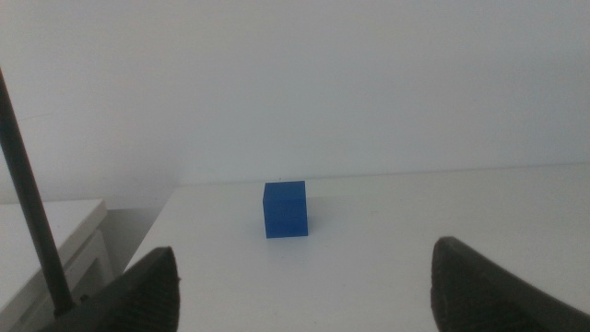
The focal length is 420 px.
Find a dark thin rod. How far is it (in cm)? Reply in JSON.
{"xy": [33, 203], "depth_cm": 40.4}
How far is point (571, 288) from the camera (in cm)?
38.8
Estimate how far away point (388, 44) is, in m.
0.583
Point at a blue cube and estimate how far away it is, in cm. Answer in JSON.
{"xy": [285, 207], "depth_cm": 49.3}
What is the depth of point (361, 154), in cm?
64.6
